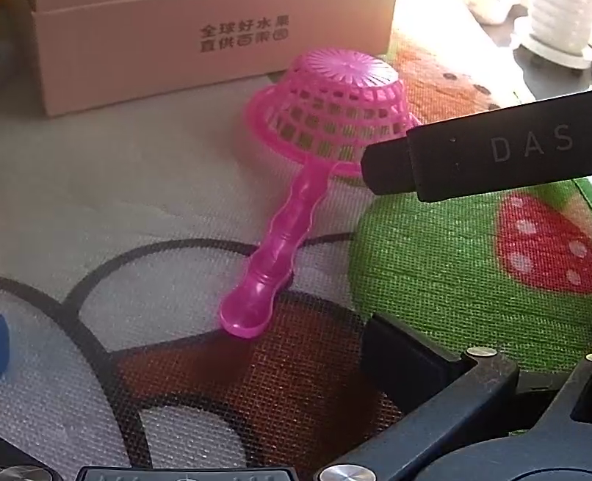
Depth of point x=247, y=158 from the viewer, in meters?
It's 0.224 m away.
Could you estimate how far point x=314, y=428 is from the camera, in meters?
Looks like 0.142 m.
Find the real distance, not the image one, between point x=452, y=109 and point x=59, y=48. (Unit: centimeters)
Somewhere around 19.7 cm.
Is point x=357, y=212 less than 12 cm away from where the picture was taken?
nope
